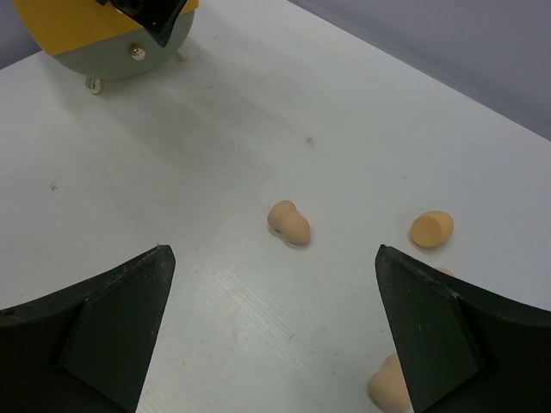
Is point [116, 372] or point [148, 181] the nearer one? point [116, 372]
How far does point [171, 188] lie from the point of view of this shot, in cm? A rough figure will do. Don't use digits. forty-five centimetres
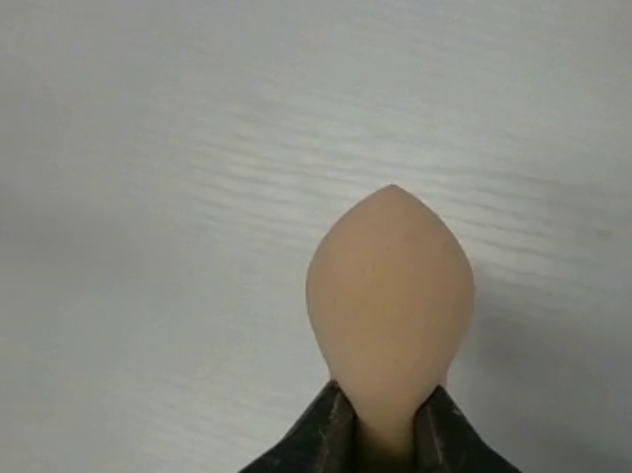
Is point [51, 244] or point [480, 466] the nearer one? point [480, 466]
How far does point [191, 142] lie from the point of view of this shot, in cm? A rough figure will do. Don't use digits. twenty-three centimetres
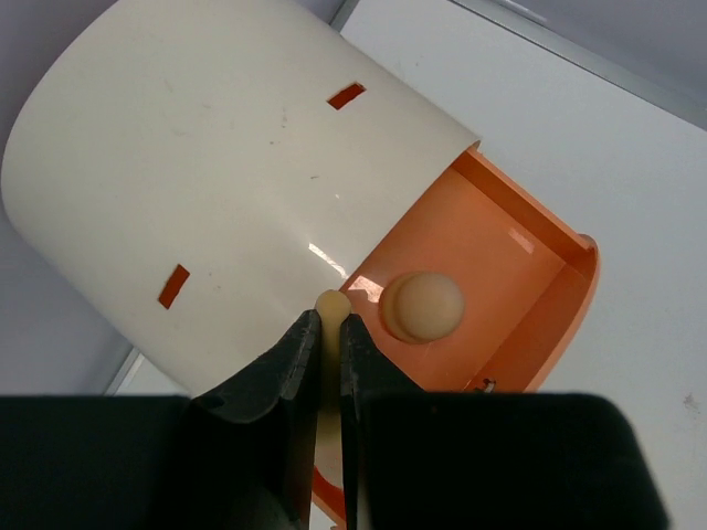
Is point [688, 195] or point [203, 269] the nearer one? point [203, 269]
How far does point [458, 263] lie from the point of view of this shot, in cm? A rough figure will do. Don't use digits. twenty-four centimetres
